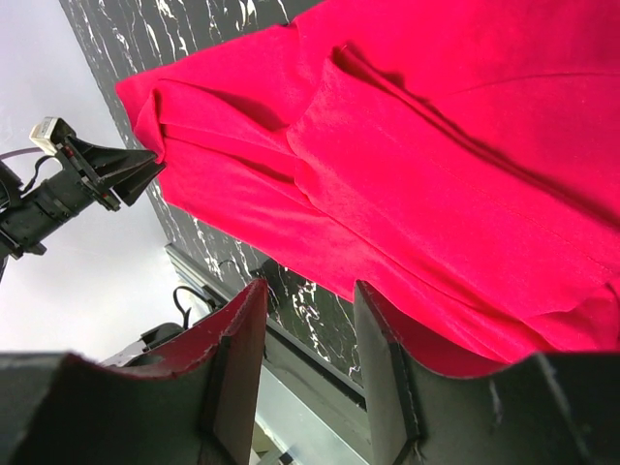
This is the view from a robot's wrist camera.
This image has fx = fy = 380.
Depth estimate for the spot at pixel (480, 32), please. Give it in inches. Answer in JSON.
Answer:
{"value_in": 5.5}
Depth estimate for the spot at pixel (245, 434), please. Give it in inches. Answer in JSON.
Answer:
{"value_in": 4.0}
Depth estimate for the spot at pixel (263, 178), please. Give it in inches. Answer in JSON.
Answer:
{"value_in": 12.8}
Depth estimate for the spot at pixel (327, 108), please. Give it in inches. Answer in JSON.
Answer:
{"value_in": 8.4}
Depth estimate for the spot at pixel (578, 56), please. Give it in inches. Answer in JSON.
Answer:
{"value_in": 4.7}
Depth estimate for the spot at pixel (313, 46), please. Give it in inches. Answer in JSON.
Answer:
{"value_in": 8.3}
